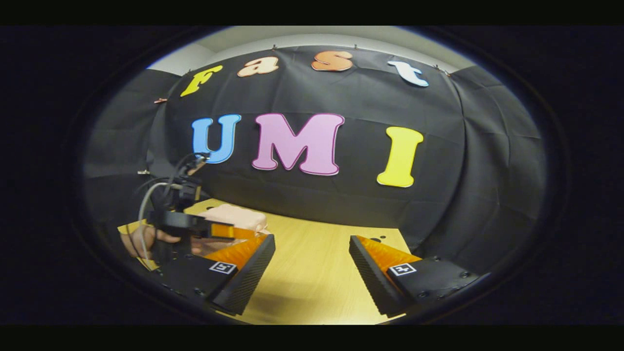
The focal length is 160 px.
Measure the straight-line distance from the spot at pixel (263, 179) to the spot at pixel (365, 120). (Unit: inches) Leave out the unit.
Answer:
21.9
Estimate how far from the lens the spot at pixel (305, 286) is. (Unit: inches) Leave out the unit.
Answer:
13.2
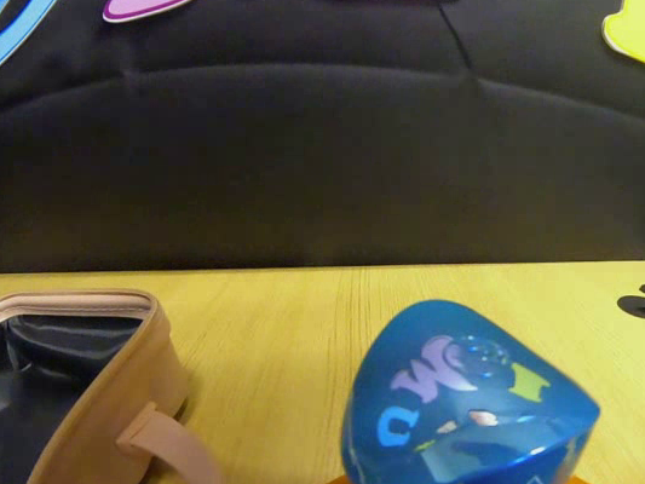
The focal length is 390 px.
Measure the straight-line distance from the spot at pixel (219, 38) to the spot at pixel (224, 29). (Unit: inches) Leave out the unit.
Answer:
0.4
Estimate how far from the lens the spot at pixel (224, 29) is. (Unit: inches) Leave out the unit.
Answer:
12.0
